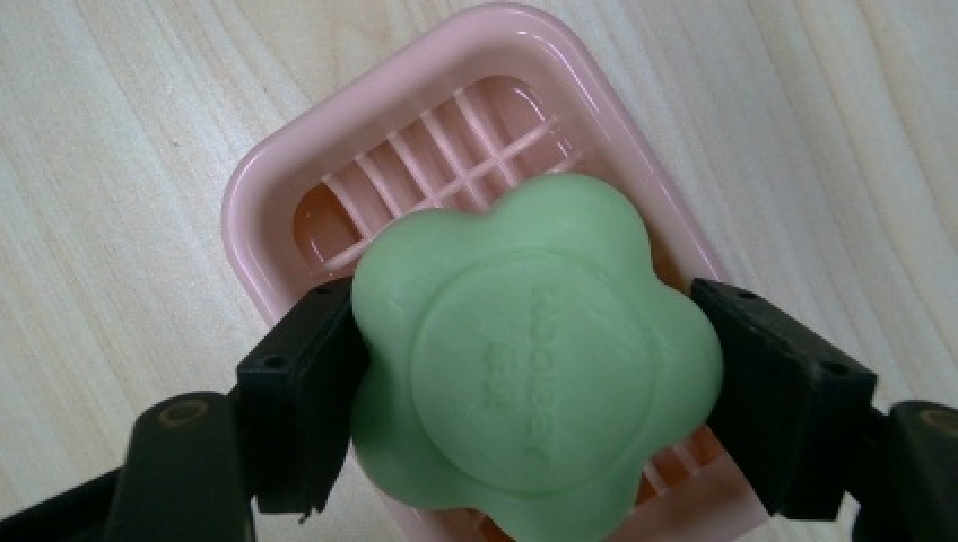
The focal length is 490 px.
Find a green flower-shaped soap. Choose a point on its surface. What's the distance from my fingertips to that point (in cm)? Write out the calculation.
Where the fingertips would meet: pixel (517, 299), depth ~ 11.2 cm
Green flower-shaped soap: pixel (543, 376), depth ~ 6.7 cm
Ahead = object depth - fingertip depth = 6.7 - 11.2 = -4.5 cm
Right of the fingertips ~ 0.0 cm
Down from the fingertips ~ 0.8 cm
Distance = sqrt(ahead**2 + right**2 + down**2) = sqrt((-4.5)**2 + 0.0**2 + 0.8**2) = 4.6 cm
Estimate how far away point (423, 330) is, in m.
0.068
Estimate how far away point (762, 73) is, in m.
0.125
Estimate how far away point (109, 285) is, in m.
0.135
